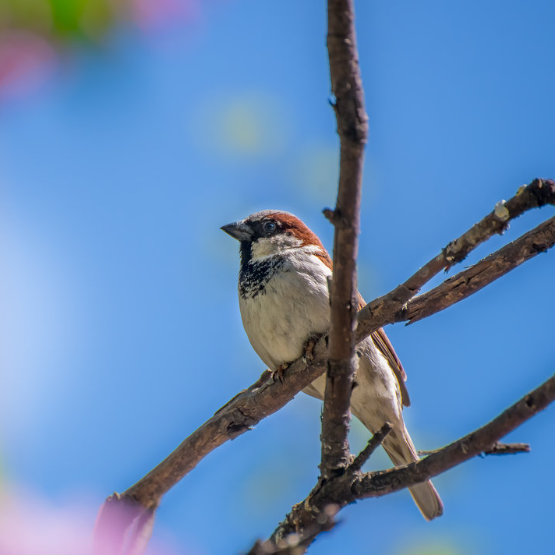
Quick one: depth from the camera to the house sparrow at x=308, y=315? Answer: approximately 18.5 inches
